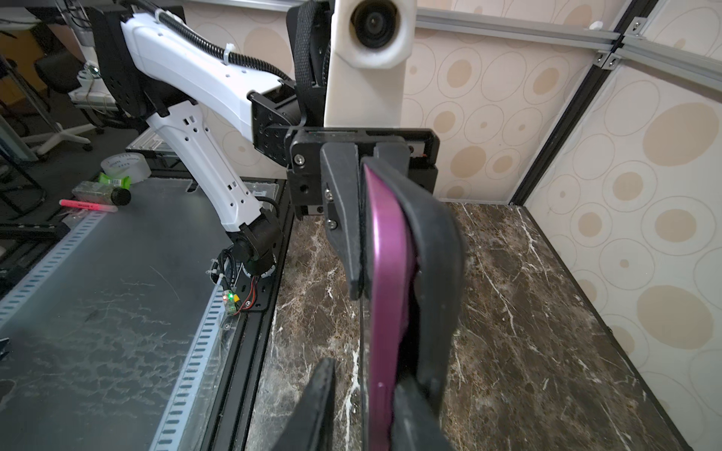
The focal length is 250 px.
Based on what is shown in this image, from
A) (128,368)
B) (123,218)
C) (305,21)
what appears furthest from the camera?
(123,218)

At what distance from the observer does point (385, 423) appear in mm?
65

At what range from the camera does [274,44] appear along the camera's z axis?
21.73 inches

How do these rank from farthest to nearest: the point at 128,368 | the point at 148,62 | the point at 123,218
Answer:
the point at 123,218 > the point at 128,368 > the point at 148,62

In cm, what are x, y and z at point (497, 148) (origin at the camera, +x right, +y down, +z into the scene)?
(40.2, -20.8, 74.6)

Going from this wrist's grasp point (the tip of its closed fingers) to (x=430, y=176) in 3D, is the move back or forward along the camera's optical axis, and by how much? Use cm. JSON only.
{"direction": "forward", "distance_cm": 7.7}

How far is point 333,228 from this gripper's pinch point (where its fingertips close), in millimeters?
88

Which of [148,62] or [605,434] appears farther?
[605,434]

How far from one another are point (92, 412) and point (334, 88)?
1.830 feet

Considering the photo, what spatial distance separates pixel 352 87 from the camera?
142 millimetres

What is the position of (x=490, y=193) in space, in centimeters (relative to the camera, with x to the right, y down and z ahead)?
(43.8, -9.5, 86.0)

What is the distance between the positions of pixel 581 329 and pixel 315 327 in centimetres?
56.2

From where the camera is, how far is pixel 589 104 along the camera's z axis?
2.096ft

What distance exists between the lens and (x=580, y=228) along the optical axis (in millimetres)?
654

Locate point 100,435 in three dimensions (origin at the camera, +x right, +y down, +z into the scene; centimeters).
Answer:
(-37.0, 28.1, 35.9)

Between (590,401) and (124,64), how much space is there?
0.835 metres

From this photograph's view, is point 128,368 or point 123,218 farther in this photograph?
point 123,218

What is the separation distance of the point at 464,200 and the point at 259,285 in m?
0.695

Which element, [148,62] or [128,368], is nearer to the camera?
[148,62]

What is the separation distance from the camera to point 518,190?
0.838m

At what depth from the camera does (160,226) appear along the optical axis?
618mm

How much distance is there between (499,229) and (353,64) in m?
0.729

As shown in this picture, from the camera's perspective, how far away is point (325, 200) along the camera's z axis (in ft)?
0.526

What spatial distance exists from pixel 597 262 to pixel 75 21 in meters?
1.318

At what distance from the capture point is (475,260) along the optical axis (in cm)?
64.3

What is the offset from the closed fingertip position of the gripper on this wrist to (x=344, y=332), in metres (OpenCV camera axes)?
(-0.032, 0.148, 0.397)

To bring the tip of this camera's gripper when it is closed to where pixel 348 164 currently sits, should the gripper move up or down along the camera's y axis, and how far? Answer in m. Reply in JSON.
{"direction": "up", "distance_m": 0.081}
